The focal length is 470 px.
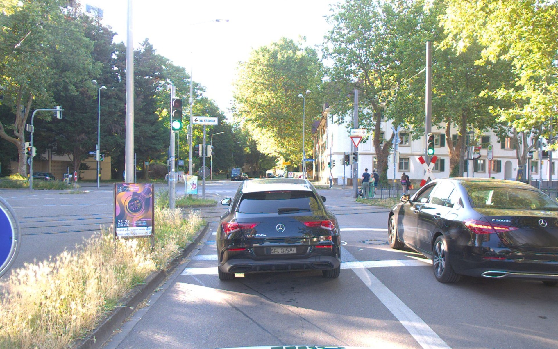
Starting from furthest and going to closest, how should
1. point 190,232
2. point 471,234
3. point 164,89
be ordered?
point 164,89
point 190,232
point 471,234

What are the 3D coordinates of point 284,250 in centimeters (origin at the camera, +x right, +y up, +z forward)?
(2, -93, 585)

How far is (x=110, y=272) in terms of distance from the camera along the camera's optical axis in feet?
17.9

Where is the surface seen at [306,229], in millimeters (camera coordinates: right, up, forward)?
(285, -694, 5950)

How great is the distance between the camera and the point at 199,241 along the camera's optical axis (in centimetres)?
1086

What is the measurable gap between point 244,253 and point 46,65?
43280 mm

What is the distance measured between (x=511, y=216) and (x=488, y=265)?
0.63m

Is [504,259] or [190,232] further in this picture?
[190,232]

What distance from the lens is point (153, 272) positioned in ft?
22.1

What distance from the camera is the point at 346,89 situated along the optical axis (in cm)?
4467

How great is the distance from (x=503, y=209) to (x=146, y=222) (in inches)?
218

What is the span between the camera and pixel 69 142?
5333 cm

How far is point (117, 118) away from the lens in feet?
182

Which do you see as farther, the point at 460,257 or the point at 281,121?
the point at 281,121

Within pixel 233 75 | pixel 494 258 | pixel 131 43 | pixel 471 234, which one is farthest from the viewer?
pixel 233 75

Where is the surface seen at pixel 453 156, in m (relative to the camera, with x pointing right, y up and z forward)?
(17.58, 1.54, 48.61)

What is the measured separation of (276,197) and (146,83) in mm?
56464

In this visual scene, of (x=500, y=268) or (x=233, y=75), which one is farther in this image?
(x=233, y=75)

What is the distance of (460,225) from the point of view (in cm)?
619

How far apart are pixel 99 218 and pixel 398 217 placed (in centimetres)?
1099

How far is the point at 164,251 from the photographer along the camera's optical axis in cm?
775

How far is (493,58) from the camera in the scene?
16.6m

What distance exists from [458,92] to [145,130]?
124 feet
